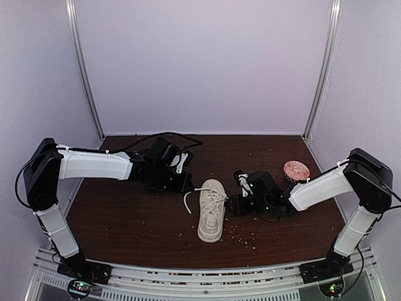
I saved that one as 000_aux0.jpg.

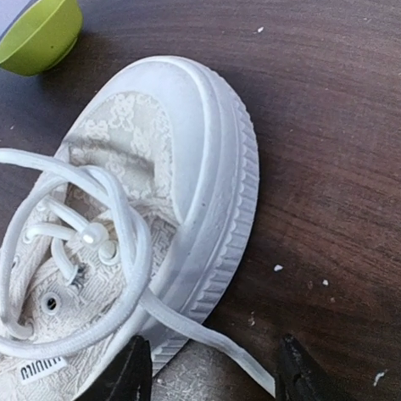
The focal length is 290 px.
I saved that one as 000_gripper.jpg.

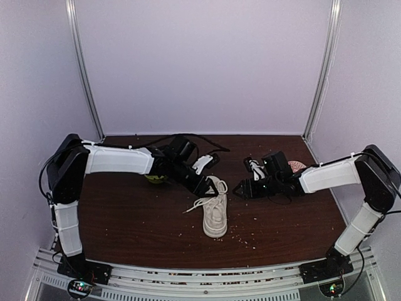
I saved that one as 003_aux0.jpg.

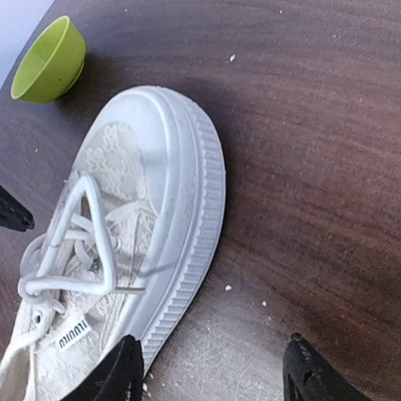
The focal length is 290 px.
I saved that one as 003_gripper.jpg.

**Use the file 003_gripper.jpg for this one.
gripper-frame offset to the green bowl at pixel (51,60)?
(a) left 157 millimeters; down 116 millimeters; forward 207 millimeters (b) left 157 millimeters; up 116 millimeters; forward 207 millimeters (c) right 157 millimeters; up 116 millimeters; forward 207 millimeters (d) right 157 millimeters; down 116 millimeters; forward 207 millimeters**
b

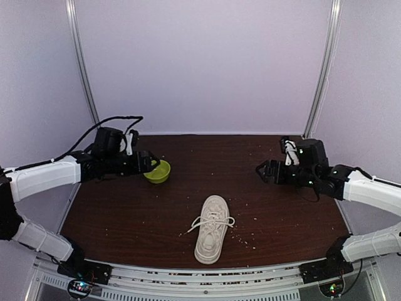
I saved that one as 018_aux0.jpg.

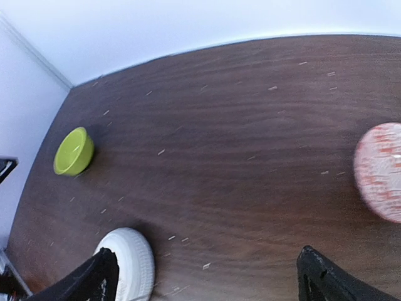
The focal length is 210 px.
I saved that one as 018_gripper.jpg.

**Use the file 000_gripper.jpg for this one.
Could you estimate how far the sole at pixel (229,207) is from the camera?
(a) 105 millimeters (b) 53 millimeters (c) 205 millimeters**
a

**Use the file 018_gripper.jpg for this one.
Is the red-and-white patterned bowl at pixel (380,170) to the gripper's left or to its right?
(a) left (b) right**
b

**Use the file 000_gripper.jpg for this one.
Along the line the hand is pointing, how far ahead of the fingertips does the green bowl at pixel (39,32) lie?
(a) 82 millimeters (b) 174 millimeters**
b

